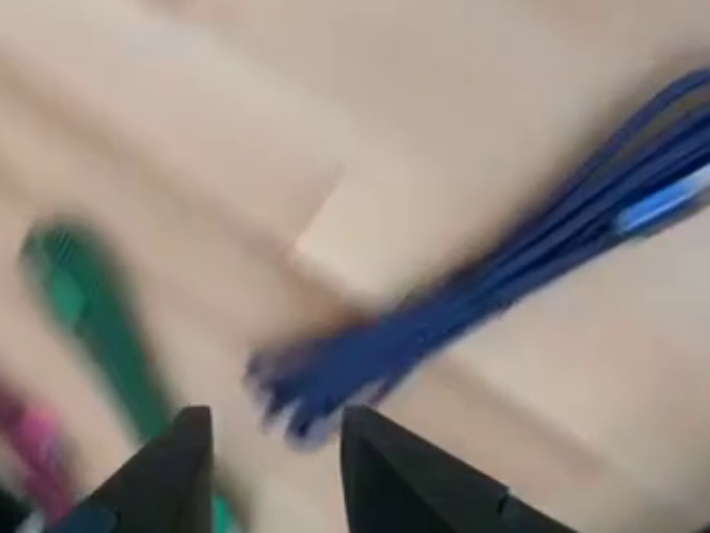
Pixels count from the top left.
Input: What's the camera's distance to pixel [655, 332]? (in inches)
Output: It's about 9.1 in away.
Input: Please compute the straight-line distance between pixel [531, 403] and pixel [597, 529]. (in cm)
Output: Roughly 6.4 cm in a straight line.
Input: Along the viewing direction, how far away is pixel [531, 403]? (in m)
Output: It's about 0.252 m away.
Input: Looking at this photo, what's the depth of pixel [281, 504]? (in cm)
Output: Pixel [281, 504] sits about 29.9 cm away.
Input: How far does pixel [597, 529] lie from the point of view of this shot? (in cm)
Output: 27.5 cm or so.
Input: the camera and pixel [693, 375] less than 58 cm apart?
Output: Yes.
